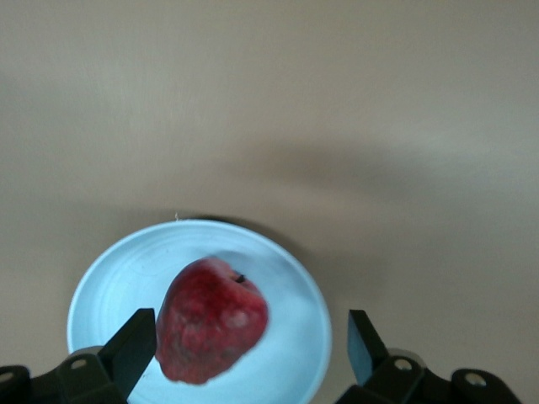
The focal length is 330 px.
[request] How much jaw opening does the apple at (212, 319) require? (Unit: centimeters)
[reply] The apple at (212, 319): about 8.3 cm.
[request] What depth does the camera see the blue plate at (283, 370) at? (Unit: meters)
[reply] About 0.281 m from the camera.
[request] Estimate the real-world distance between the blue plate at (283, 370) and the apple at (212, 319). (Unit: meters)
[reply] Somewhere around 0.112 m.
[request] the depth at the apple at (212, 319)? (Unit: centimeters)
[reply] Maybe 20.8 cm.
